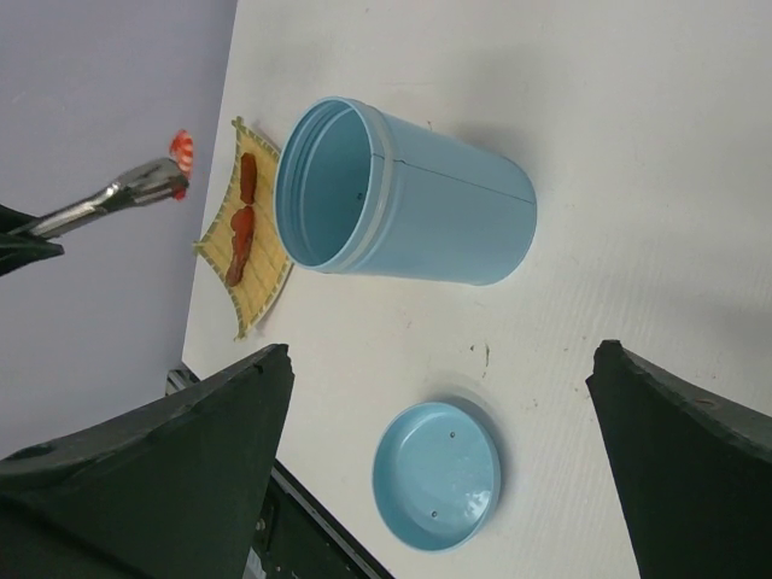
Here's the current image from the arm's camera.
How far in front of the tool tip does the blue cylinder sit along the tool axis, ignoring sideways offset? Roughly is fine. Approximately 14 cm
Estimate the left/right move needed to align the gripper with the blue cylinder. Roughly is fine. 2 cm to the left
